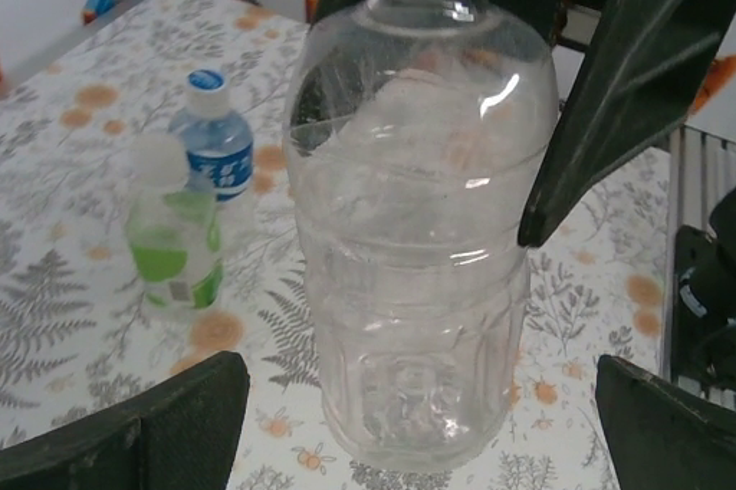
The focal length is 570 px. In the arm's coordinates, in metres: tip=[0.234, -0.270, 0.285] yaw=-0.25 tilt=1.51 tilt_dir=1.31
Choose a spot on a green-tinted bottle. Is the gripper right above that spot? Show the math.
Green-tinted bottle: pixel (177, 243)
Spot straight below the gripper: (419, 365)
Gap right in the picture ≈ -0.138 m
Gap up in the picture ≈ 0.176 m
Picture right, in the arm's axes = (cos(yaw), sin(yaw)) = (cos(-0.25), sin(-0.25)) = (0.969, -0.247)
Picture up, in the arm's axes = (-sin(yaw), cos(yaw)) = (0.247, 0.969)
Move = gap right × picture right + gap up × picture up = -0.138 × (0.969, -0.247) + 0.176 × (0.247, 0.969) = (-0.090, 0.205) m
Goal = tip + move = (0.234, -0.270) + (-0.090, 0.205) = (0.144, -0.065) m
Length of the move = √((-0.090)² + 0.205²) = 0.224 m
Lined up (within 0.02 m)? 0.224 ≥ 0.02, so no
